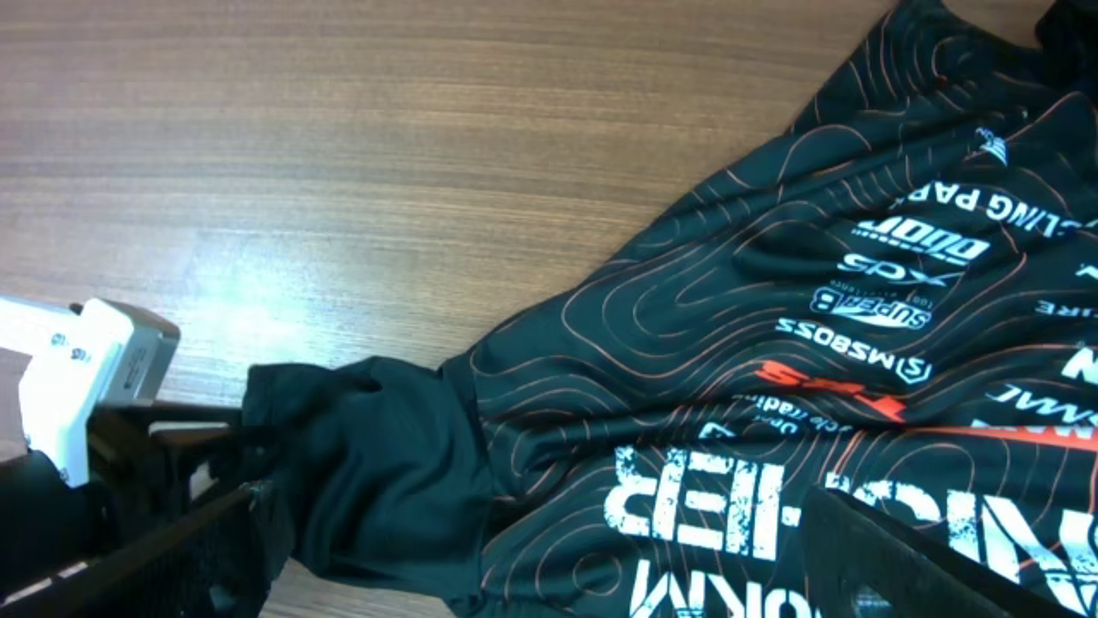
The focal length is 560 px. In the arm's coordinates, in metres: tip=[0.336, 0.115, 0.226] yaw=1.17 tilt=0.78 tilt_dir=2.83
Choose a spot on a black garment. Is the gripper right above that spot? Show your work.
Black garment: pixel (829, 333)
Where the gripper would land: (578, 511)
Gap right in the image: about 0.149 m
Gap up in the image: about 0.101 m
Image right, in the arm's axes = (cos(yaw), sin(yaw)) = (cos(1.17), sin(1.17)) = (0.390, 0.921)
Image up, in the arm's axes = (-sin(yaw), cos(yaw)) = (-0.921, 0.390)
Move = gap right * image right + gap up * image up = 0.149 * (0.390, 0.921) + 0.101 * (-0.921, 0.390) = (-0.035, 0.177) m
Target = tip + move = (0.336, 0.115) + (-0.035, 0.177) = (0.301, 0.292) m
Length of the move = sqrt((-0.035)^2 + 0.177^2) = 0.180 m
Lined up (within 0.02 m)? 0.180 >= 0.02, so no
